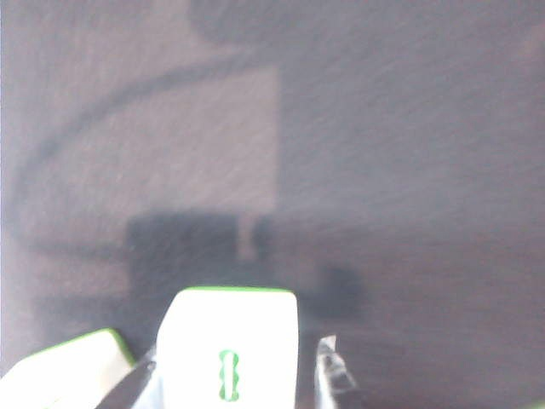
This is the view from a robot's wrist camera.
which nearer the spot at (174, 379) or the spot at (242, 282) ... the spot at (174, 379)
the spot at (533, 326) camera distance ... 114 mm
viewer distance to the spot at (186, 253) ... 109 mm
